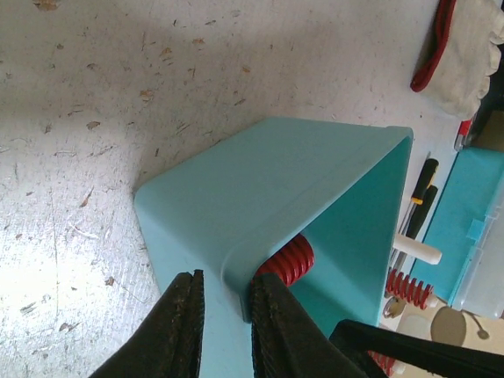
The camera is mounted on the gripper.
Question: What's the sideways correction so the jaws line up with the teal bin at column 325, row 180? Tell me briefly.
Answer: 0.03 metres to the right, approximately.

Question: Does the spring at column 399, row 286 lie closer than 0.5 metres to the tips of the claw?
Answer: yep

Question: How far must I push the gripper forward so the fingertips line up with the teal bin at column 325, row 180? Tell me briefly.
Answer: The teal bin at column 325, row 180: 0.04 metres.

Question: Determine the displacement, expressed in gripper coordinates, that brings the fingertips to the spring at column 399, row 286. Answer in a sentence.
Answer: Move the gripper 0.19 metres to the right, 0.21 metres down and 0.22 metres forward.

